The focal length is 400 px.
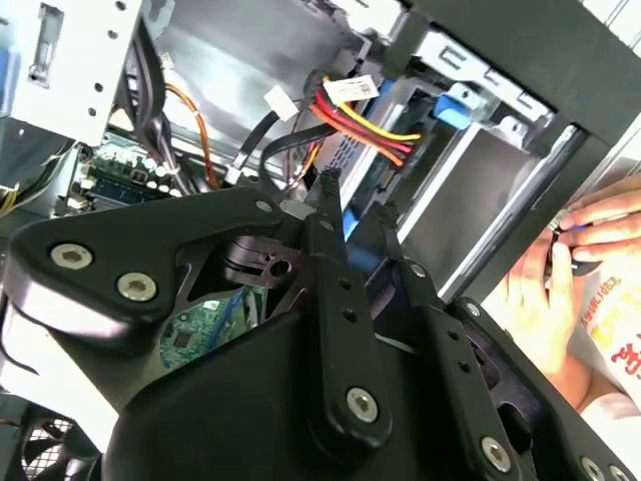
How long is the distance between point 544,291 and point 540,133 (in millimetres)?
299

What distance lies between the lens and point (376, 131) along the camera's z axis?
18.8cm

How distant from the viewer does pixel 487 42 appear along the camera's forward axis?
0.520 feet

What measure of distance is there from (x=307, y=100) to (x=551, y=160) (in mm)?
158

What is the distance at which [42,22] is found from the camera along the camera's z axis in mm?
135

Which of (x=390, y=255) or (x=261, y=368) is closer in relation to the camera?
(x=261, y=368)

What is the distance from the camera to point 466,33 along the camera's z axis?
0.155 m

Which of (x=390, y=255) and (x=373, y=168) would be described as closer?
(x=390, y=255)

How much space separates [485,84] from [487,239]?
8.7cm

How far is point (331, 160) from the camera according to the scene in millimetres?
248

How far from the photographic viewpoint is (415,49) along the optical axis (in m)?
0.159

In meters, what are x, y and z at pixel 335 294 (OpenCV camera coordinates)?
(0.004, 0.012, 0.086)

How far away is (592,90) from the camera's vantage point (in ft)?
0.587

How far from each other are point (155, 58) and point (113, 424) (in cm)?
16.6

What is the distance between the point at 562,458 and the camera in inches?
3.08

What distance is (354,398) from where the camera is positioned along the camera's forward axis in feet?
0.210

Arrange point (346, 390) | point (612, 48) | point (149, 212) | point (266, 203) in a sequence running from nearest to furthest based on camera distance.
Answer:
point (346, 390) → point (149, 212) → point (266, 203) → point (612, 48)

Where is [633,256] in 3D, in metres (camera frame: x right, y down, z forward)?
(0.315, 0.018, 0.393)

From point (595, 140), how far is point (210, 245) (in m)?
0.198

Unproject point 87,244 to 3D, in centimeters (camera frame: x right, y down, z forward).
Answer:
(-4.1, 0.1, 7.1)

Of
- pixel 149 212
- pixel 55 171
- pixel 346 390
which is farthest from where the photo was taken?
pixel 55 171

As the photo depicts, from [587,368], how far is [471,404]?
70.2 cm

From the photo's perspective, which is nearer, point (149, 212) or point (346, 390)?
point (346, 390)
